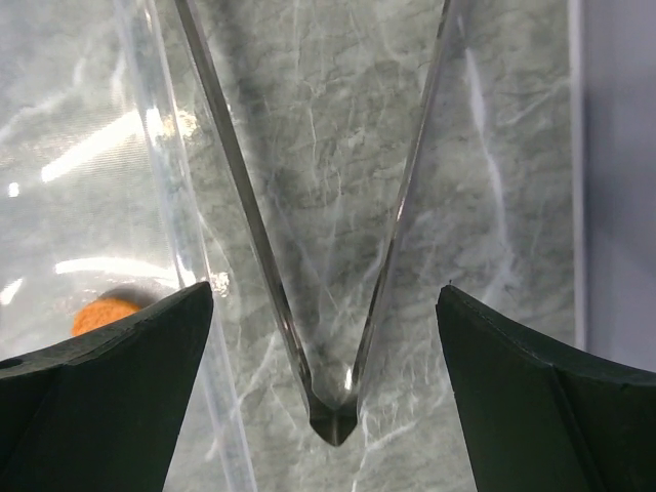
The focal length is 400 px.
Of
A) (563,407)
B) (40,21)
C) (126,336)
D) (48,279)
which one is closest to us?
(563,407)

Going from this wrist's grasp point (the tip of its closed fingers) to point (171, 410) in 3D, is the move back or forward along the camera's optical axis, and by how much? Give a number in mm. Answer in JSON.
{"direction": "back", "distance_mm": 33}

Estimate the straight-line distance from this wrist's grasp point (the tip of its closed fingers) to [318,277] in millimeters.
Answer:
33

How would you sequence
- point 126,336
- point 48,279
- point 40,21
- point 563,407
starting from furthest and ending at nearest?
point 48,279, point 40,21, point 126,336, point 563,407

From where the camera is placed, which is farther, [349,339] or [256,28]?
[349,339]

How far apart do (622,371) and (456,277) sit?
0.111m

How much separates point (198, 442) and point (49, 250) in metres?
0.117

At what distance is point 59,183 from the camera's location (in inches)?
6.73

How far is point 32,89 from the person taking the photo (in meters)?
0.161

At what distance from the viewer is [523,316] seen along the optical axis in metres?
0.187

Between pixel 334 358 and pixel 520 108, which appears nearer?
pixel 520 108

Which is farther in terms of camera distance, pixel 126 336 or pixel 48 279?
pixel 48 279

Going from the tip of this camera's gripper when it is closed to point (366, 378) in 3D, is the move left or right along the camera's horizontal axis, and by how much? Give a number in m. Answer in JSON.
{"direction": "right", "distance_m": 0.020}

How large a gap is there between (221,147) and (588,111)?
5.97 inches

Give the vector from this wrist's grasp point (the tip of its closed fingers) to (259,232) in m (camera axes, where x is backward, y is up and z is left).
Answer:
(-0.027, 0.024, 0.028)

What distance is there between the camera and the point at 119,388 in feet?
0.292

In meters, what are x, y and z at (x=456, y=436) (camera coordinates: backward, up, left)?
(-0.204, -0.098, -0.062)

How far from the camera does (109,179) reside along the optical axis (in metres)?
0.171

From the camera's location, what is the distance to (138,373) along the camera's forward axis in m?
0.097

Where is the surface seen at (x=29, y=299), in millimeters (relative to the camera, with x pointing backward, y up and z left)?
(-185, -26, 142)

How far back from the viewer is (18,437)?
62mm

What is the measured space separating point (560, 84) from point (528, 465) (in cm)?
14.6

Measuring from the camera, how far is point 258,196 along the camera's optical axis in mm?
172

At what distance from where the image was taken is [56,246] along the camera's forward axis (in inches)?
7.02

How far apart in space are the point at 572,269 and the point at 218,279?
16.0 centimetres

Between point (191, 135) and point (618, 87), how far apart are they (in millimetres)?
174

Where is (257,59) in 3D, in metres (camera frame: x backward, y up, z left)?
(-0.158, 0.072, 0.031)
